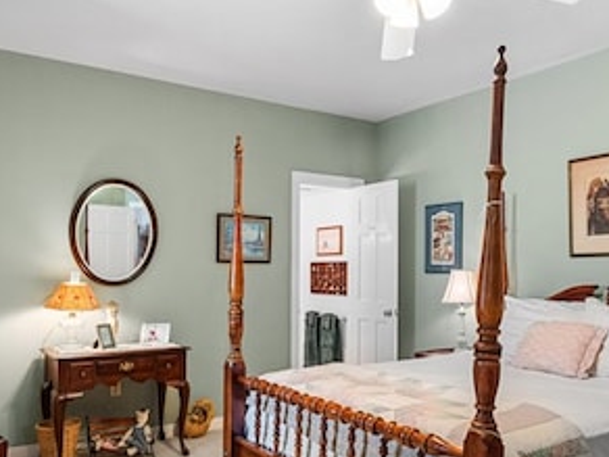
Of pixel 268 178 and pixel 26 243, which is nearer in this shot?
pixel 26 243

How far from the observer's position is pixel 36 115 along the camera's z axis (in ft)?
14.7

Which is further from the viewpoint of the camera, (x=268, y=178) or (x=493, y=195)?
(x=268, y=178)

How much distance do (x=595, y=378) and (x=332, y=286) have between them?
3061mm

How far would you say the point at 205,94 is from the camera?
5.18 m

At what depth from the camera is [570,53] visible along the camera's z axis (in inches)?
168

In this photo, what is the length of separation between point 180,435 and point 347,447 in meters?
2.35

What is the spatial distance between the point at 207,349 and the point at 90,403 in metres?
0.96

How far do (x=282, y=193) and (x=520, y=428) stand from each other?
3.61 m

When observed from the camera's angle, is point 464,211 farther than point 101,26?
Yes

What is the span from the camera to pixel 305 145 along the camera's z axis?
567 centimetres

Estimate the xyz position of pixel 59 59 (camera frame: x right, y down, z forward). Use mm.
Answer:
(-1660, -1124, 4574)

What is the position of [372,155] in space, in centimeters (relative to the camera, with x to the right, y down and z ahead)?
(65, -66, 608)

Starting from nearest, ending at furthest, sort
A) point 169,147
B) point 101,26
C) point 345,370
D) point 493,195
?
point 493,195
point 345,370
point 101,26
point 169,147

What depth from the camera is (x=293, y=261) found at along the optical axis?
547cm

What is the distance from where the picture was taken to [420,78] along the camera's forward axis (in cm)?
482

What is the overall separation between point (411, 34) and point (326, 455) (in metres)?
1.86

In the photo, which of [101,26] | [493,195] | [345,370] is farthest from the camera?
[101,26]

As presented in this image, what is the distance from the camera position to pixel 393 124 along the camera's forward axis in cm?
591

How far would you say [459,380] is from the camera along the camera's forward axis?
3138 millimetres

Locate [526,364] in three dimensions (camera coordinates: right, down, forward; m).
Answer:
(1.27, 0.77, 3.50)

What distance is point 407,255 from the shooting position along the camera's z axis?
5.58m

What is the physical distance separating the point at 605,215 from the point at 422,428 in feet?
8.31
